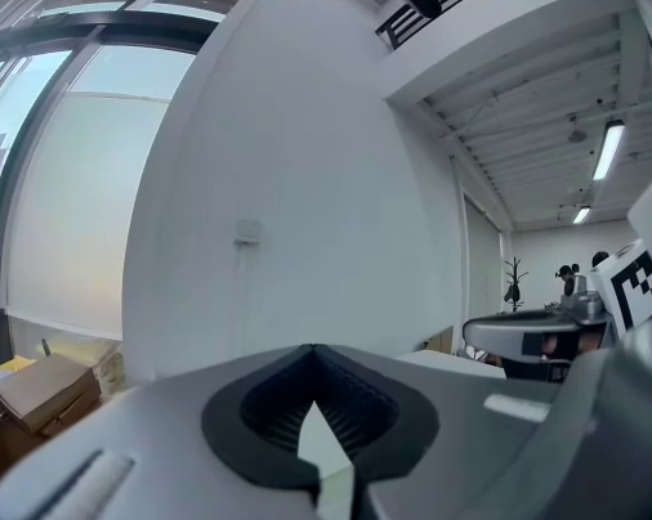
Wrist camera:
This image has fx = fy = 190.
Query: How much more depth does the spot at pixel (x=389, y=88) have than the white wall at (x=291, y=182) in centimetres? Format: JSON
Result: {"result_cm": 41.2}
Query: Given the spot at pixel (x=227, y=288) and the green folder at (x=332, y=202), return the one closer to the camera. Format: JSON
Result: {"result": null}
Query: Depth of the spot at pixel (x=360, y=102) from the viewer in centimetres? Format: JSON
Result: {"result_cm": 100.5}
